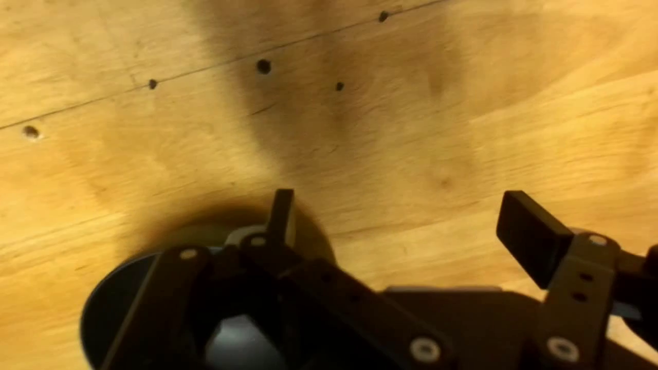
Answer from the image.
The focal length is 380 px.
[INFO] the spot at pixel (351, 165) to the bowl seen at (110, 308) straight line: 18.3 cm
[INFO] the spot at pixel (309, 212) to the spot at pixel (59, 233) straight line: 18.3 cm
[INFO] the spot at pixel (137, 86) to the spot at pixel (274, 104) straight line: 8.5 cm
